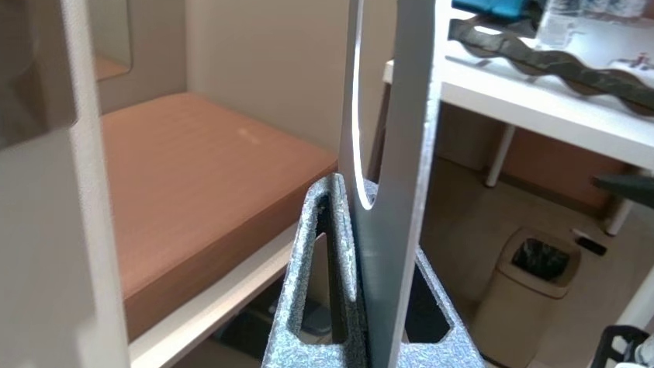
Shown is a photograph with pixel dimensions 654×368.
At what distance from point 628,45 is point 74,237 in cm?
117.2

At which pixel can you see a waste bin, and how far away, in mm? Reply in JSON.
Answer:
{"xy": [527, 292], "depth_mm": 1117}

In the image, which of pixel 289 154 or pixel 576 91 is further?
pixel 289 154

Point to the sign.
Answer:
(402, 81)

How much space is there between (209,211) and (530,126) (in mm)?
506

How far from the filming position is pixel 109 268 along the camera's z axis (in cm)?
36.0

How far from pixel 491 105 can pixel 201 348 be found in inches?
29.69

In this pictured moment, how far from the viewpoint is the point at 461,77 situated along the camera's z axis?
0.867 m

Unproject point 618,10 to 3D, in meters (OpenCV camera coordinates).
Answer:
(0.759, -0.450, 1.377)

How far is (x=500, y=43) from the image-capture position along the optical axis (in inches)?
34.94

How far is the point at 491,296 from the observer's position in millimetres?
1175

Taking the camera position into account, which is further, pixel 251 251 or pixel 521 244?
pixel 521 244

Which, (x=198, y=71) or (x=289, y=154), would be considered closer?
(x=289, y=154)

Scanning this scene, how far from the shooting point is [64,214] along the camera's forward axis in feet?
1.011

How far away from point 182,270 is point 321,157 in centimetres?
39.9

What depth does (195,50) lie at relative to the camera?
110.6cm

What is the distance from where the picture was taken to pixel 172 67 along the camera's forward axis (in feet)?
3.640

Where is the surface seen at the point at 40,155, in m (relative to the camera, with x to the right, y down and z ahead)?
(-0.162, -0.016, 0.278)

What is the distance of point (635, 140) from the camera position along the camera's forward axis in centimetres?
72.2
